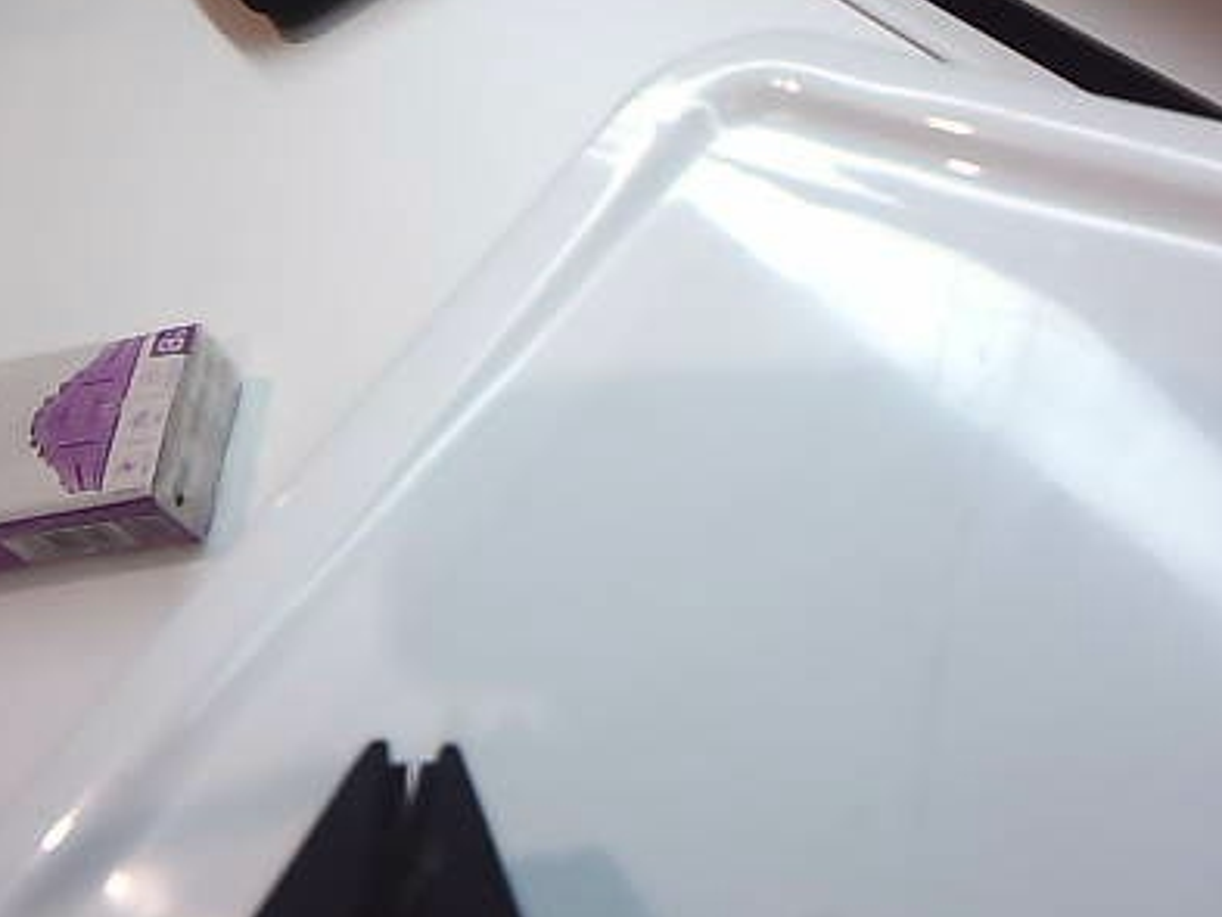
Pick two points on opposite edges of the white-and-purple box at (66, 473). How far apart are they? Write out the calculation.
Real size ≈ 5.4 cm
Edge pixels: (48, 356), (80, 555)
Size in pixels = √((80 − 48)² + (555 − 356)²) = 202 px
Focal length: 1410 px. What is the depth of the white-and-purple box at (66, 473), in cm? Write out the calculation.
Distance from the camera = focal length × real size ÷ size in pixels = 1410 × 5.4 ÷ 202 = 37.7 cm
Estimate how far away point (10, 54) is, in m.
0.549
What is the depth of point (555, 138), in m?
0.411
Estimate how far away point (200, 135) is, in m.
0.470
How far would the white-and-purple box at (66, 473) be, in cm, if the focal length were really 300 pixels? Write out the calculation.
Distance from the camera = focal length × real size ÷ size in pixels = 300 × 5.4 ÷ 202 = 8.0 cm
